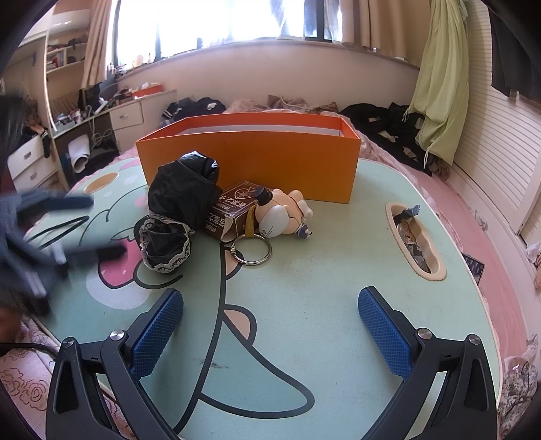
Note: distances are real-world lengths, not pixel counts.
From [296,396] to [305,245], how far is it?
4.13 inches

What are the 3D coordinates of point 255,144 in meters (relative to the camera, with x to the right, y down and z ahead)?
(-0.014, -0.075, 0.173)

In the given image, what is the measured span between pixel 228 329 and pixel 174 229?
7.2 cm

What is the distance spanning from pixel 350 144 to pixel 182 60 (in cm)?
169.2

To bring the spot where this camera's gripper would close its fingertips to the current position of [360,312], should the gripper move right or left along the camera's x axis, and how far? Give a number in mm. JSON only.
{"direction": "right", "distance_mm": 50}

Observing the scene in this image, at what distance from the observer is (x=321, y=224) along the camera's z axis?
174 millimetres

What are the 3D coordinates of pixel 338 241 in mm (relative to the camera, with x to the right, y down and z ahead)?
(53, 9, 158)

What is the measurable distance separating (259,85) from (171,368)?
1493 millimetres

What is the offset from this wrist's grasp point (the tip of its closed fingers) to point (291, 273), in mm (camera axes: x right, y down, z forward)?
(12, -8, 5)

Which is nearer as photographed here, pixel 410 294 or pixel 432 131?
pixel 410 294

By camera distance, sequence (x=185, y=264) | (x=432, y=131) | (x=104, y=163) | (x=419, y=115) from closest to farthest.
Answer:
(x=185, y=264) < (x=432, y=131) < (x=419, y=115) < (x=104, y=163)

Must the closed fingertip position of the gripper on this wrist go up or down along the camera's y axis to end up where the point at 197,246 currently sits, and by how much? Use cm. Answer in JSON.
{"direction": "up", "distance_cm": 2.3}

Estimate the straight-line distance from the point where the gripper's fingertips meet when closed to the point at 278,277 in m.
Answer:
0.007

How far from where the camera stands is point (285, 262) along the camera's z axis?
14.2cm

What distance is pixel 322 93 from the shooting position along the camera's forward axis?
111.4 centimetres

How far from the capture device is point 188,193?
133 mm

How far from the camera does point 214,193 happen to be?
144 mm

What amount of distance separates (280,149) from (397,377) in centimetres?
18.6

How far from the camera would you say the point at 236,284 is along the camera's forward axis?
0.417 ft

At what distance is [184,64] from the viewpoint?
1108mm

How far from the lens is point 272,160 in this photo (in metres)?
0.18

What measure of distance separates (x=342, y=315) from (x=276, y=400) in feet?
0.20

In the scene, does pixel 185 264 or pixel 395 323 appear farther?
pixel 185 264

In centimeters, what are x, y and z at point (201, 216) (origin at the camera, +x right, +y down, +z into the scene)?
(-4.9, -0.9, 14.1)

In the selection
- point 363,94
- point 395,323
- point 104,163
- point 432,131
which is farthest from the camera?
point 104,163

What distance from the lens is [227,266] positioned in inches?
5.48

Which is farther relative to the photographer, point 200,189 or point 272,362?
point 200,189
